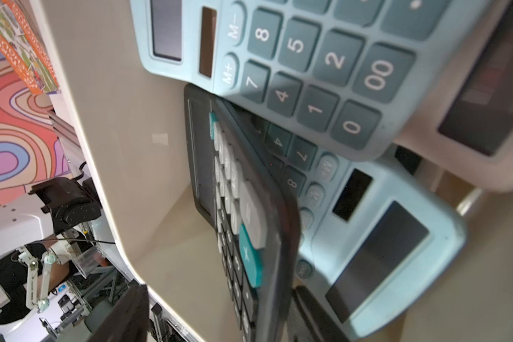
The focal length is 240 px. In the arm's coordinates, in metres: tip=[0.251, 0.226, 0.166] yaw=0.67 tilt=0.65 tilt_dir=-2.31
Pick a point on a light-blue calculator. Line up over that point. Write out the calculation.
Light-blue calculator: at (299, 42)
Spot straight below the gripper: (305, 186)
Offset right in the picture ≈ -0.011 m
Offset up in the picture ≈ 0.080 m
Picture right, in the arm's axes = (cos(yaw), sin(yaw)) = (cos(0.67), sin(0.67)) = (0.784, 0.621)
Picture up, in the arm's axes = (-sin(yaw), cos(yaw)) = (-0.621, 0.784)
Move = offset right × picture right + offset up × picture up = -0.011 × (0.784, 0.621) + 0.080 × (-0.621, 0.784) = (-0.058, 0.056) m
Target = tip + move = (0.251, 0.226) + (-0.058, 0.056) = (0.193, 0.282) m
Length of the move = √((-0.058)² + 0.056²) = 0.081 m
Lined up already (within 0.02 m)? 0.081 ≥ 0.02, so no
